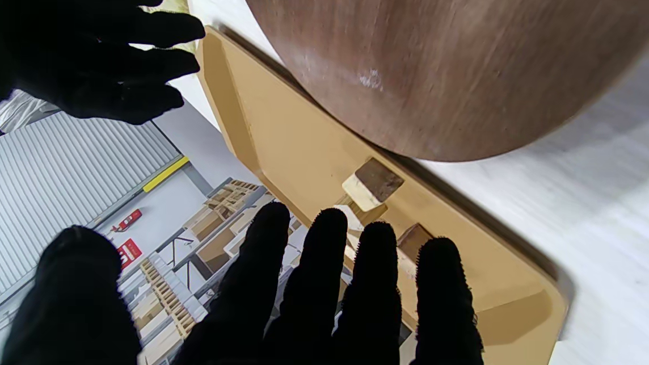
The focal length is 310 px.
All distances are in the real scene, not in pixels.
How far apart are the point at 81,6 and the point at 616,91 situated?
0.244m

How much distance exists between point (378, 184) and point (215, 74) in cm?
20.5

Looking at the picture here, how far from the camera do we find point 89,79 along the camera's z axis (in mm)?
145

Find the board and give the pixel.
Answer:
[459,63]

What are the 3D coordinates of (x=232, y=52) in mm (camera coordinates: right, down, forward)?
(-82, -116, 278)

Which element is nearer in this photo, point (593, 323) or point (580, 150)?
point (580, 150)

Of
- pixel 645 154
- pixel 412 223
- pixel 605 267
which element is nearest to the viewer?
pixel 645 154

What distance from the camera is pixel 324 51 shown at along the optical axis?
166 millimetres

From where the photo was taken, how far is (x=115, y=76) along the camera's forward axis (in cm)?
15.9

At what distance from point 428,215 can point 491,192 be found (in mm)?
52

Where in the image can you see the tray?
[307, 149]

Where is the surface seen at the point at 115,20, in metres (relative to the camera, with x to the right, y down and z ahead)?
(-0.114, -0.088, 0.166)

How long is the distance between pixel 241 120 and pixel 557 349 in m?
0.363

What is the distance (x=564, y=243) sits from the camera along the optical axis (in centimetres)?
16.8

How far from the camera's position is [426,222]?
234 mm

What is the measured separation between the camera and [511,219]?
0.604 feet

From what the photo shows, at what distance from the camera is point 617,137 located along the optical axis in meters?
0.120

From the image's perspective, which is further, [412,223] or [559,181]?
[412,223]

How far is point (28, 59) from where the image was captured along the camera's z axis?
142 millimetres
